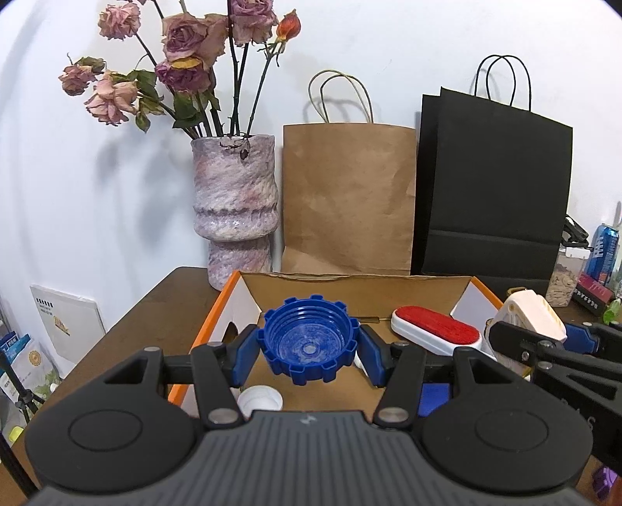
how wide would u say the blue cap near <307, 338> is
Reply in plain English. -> In reality, the blue cap near <307, 338> is 0.048 m wide.
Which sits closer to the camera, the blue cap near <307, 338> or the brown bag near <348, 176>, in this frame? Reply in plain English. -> From the camera's viewpoint, the closer of the blue cap near <307, 338> and the brown bag near <348, 176> is the blue cap.
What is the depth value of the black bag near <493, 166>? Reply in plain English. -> The range from the camera to the black bag near <493, 166> is 0.333 m.
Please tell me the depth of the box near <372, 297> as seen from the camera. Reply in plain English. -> Looking through the camera, the box near <372, 297> is about 0.379 m away.
